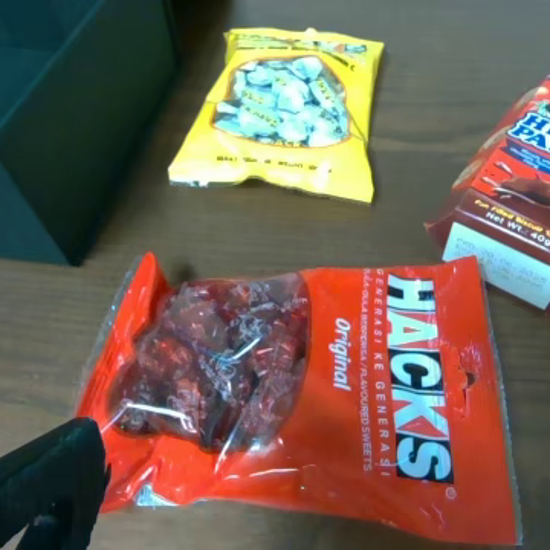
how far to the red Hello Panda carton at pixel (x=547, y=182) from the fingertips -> The gap is 18.7 centimetres.
